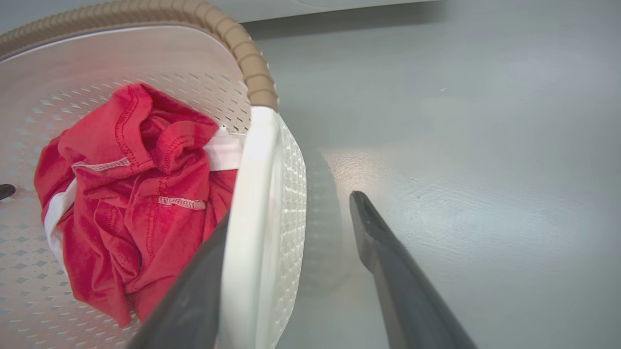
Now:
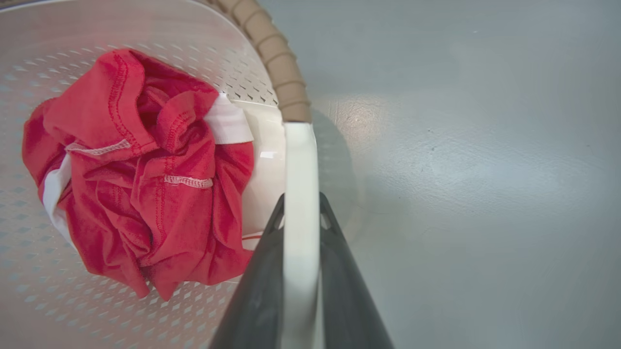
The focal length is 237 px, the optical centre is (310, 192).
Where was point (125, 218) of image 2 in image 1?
[118, 240]
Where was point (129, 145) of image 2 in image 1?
[128, 163]
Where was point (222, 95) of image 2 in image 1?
[222, 128]
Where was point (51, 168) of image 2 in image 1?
[58, 191]
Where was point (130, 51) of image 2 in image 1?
[141, 85]
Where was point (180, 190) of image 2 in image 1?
[172, 211]
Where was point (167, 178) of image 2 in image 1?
[161, 199]
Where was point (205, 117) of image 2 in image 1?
[204, 146]
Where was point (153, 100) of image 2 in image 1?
[156, 125]
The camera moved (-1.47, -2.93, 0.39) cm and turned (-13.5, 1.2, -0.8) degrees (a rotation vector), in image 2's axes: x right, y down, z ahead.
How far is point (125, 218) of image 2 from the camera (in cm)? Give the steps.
Same point in image 1: (118, 240)
Lens distortion: small
With the camera's turn undone = (118, 240) rotated by (13.5, -1.2, 0.8) degrees = (113, 181)
Shift in y = 181 - 218 = -37 px
Pixels from centre = 181 - 192 = -11 px
Depth = (focal length · move down - pixels from centre · move ahead) / shift = (237 · (-2.93) - (-11) · 0.39) / (-37) = (-694.41 - (-4.29)) / (-37) = -690.12 / (-37) = 18.7 cm
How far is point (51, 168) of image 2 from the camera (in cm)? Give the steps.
Same point in image 1: (58, 191)
Lens distortion: too large to triangulate
Depth ≈ 19.2 cm
